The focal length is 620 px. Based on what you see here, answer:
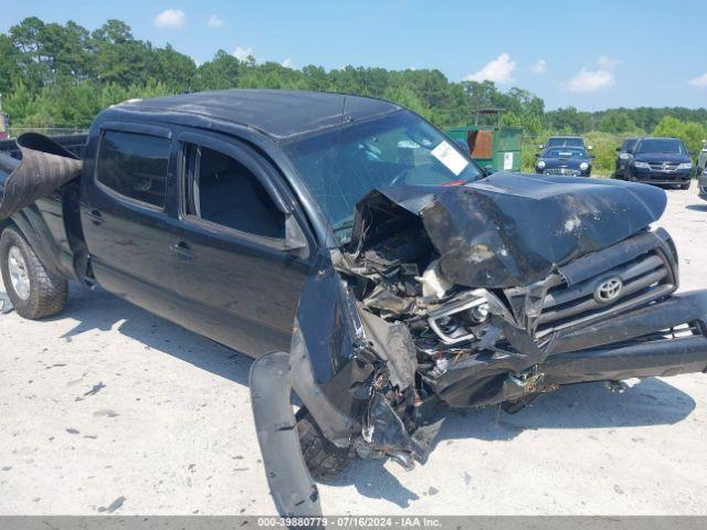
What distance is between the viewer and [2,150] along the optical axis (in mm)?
6039

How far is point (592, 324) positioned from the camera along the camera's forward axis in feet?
9.87

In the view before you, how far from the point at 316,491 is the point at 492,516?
89 centimetres

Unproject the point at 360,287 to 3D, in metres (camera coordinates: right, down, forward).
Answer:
(0.04, 0.11, 3.04)

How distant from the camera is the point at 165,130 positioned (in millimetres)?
4031

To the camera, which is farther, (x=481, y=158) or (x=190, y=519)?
(x=481, y=158)

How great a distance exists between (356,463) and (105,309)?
3492mm

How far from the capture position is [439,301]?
2939mm

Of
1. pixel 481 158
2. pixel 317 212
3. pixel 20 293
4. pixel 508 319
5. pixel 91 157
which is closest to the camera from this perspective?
pixel 508 319

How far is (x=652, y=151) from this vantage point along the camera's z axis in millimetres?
17297

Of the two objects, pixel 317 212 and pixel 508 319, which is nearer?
pixel 508 319

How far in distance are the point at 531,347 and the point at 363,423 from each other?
0.82 m

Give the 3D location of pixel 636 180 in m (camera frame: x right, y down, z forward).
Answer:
(7.51, -2.24, 16.33)

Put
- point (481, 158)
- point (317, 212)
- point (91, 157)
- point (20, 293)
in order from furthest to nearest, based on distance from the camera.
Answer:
point (481, 158) → point (20, 293) → point (91, 157) → point (317, 212)

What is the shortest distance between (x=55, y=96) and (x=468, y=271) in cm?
5378

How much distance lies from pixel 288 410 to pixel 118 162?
8.20 feet

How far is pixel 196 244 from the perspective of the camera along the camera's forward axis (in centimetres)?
376

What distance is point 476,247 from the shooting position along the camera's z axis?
2.89 m

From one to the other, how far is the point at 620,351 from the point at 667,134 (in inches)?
1151

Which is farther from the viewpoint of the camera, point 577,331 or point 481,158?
point 481,158

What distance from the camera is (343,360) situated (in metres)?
2.66

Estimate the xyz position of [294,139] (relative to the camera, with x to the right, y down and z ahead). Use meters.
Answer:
(-0.35, -0.73, 3.60)

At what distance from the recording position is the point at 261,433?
282cm
